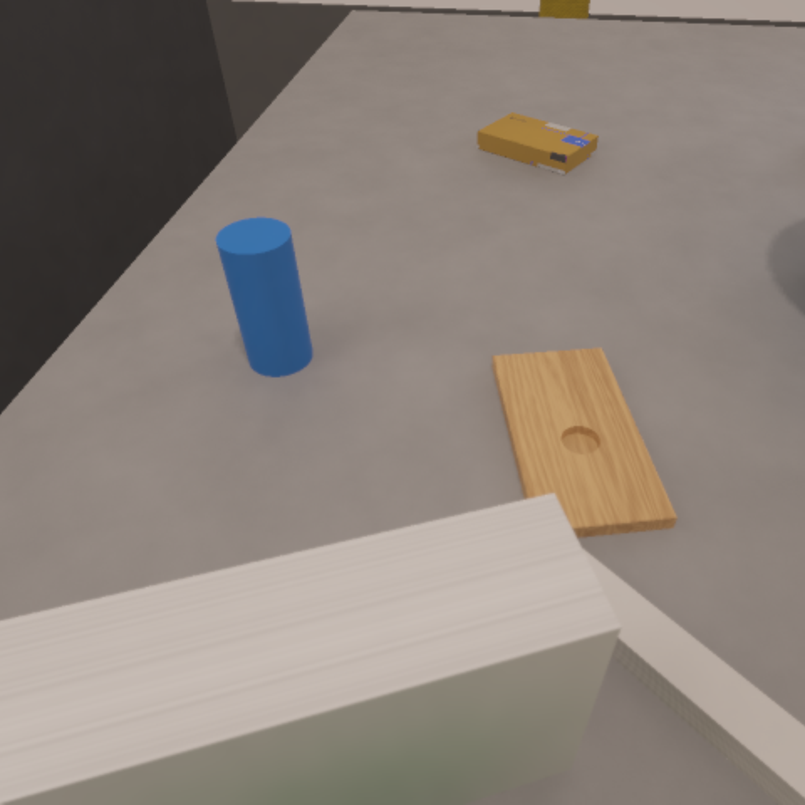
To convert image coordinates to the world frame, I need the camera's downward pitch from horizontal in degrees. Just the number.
43

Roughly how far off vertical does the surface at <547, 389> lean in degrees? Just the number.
90

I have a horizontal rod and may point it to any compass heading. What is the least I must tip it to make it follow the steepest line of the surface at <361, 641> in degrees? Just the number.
0

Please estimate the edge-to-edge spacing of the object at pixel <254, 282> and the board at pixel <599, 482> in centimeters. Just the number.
10.2

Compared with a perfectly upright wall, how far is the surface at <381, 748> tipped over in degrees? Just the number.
0

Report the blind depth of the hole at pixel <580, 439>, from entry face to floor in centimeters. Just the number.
0.5

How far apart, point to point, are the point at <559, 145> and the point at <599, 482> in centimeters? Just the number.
36.0

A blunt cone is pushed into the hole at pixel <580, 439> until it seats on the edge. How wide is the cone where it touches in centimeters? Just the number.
1.9

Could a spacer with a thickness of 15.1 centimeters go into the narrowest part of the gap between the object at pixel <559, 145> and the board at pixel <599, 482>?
Yep

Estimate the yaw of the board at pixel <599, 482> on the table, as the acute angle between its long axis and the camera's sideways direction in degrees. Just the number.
87

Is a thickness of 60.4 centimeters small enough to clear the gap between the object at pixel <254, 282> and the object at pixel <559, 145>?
Nope

